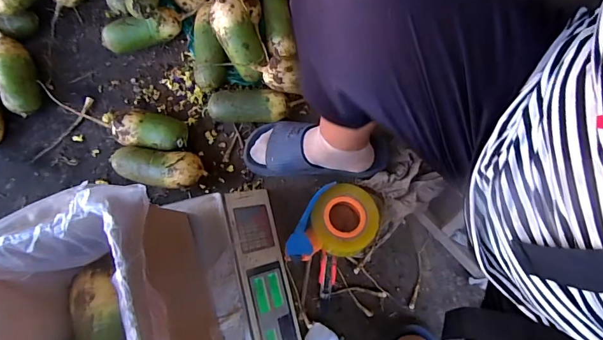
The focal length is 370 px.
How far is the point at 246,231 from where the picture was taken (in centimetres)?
65.3

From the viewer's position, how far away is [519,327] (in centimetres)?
33.9

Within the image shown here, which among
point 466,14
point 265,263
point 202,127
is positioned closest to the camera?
point 466,14

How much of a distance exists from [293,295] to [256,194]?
0.648 feet

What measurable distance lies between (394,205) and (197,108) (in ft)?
1.41

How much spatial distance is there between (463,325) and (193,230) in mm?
416

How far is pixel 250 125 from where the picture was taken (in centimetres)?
74.3

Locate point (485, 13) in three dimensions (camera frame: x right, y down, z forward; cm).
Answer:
(16.4, -13.9, 32.4)

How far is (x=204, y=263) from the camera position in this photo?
1.980 feet

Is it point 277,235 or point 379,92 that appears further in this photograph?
point 277,235

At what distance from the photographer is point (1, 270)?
1.244 ft

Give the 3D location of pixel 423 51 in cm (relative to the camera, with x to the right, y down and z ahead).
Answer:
(11.6, -11.3, 34.8)

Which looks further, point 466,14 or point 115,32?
point 115,32

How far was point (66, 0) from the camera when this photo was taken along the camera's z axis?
0.75 meters

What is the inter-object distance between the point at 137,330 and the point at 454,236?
1.782ft

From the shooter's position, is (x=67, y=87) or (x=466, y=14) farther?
(x=67, y=87)

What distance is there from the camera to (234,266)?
0.60 meters

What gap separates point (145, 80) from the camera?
0.76 m

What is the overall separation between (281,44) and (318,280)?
450 millimetres

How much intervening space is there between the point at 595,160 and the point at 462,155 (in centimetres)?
12.2

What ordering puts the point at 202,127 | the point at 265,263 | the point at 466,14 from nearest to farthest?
the point at 466,14 → the point at 265,263 → the point at 202,127

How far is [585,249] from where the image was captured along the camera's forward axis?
25.4 cm

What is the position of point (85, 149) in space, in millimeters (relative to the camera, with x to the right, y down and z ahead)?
(-428, -41, 742)
